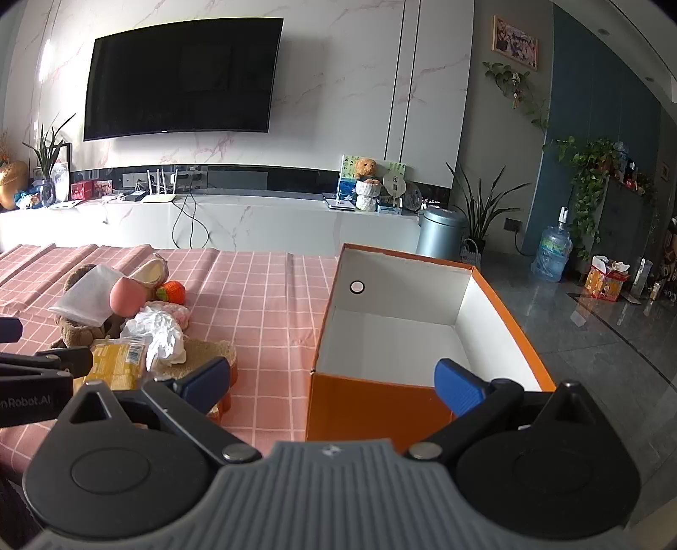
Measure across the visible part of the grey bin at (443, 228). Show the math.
Physical span ≈ 22.2 cm
Edges: (420, 229), (462, 236)
Apparent span = sqrt((462 - 420)^2 + (236 - 229)^2) = 43 px
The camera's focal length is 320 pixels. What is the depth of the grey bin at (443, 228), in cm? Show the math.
Distance from the camera = focal length * physical span / apparent span = 320 * 22.2 / 43 = 165.2 cm
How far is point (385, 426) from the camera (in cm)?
23.2
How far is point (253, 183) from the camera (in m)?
1.75
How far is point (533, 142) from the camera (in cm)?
182.6
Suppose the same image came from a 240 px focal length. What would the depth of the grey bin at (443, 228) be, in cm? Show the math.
Distance from the camera = focal length * physical span / apparent span = 240 * 22.2 / 43 = 123.9 cm
